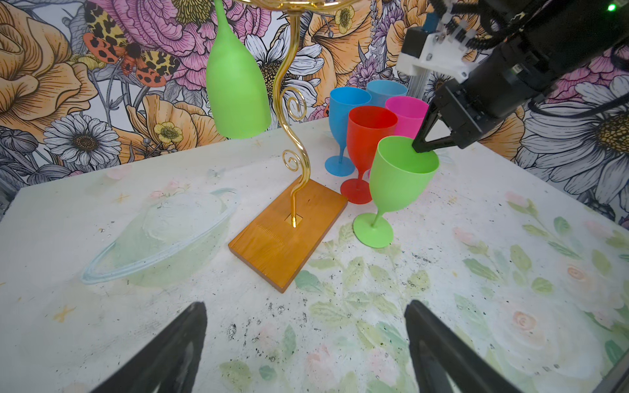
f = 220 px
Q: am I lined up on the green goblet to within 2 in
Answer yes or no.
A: no
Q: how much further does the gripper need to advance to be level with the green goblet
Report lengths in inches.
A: 8.4
